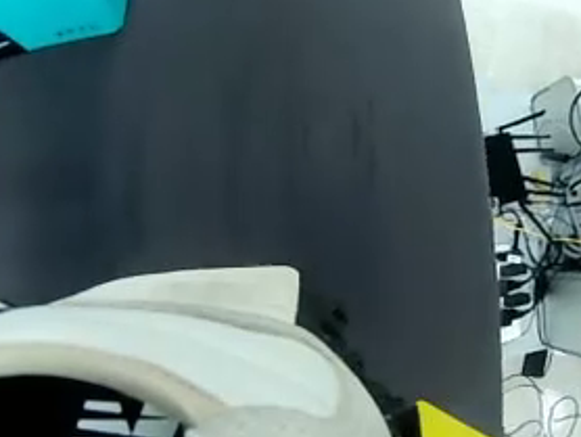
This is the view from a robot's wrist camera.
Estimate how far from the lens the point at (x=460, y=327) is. ~0.447 metres
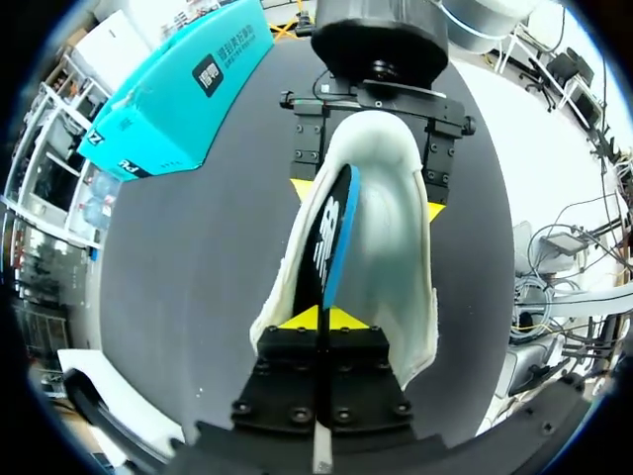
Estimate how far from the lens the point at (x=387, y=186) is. ~0.129 metres
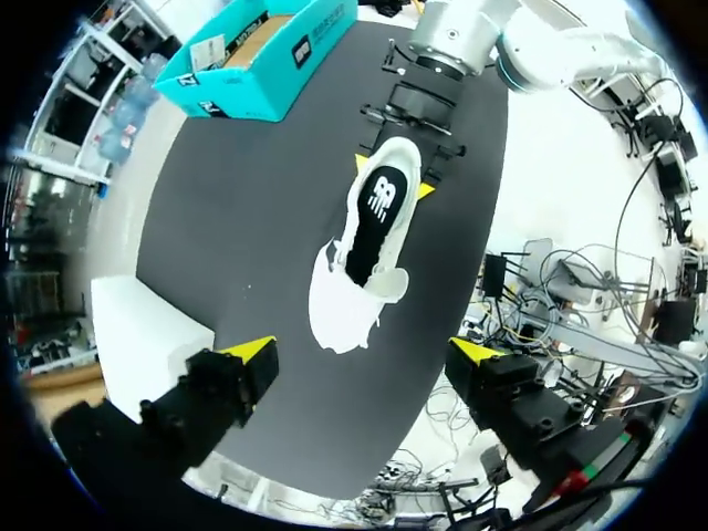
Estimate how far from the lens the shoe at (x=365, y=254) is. ~0.320 metres
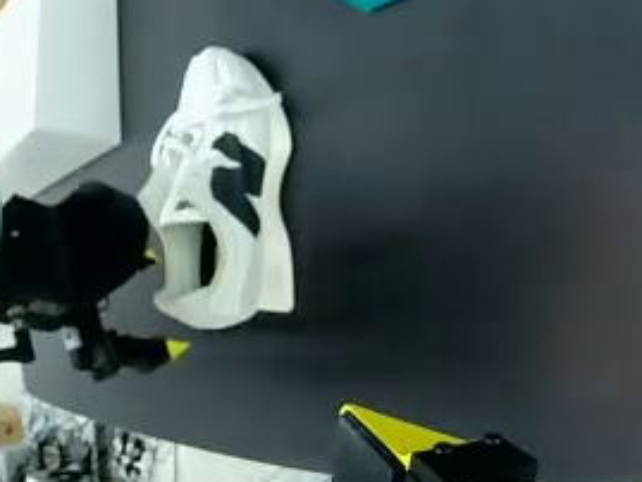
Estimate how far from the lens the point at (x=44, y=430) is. ~2.061 metres
